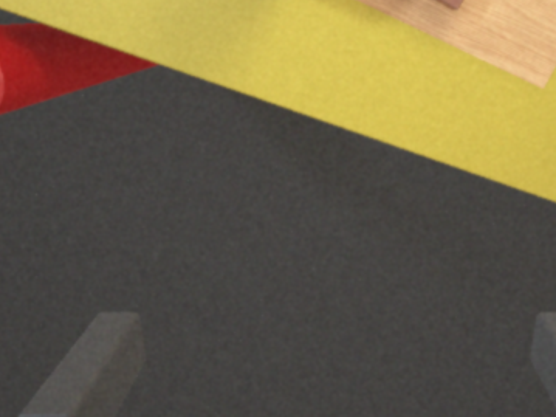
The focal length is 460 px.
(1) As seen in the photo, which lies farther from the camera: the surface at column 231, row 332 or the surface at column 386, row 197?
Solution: surface at column 231, row 332
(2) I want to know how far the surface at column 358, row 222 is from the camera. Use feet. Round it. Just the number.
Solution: 4
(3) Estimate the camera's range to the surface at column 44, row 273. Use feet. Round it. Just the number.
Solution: 5
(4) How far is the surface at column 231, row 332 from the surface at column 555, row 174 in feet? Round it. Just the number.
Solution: 4
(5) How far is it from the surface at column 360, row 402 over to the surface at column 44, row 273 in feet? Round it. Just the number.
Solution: 3
